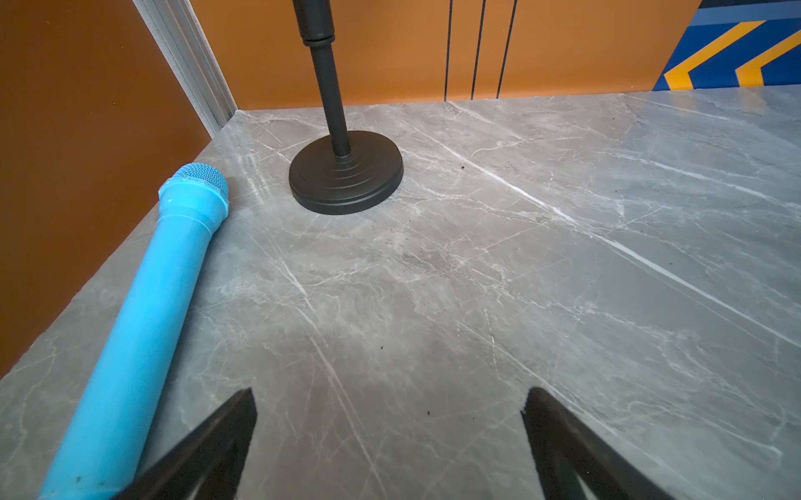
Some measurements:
The gripper's vertical error to the blue toy microphone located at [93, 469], expressed in its own frame, is six centimetres down.
Laterally, the blue toy microphone lies away from the gripper tips by fourteen centimetres to the left.
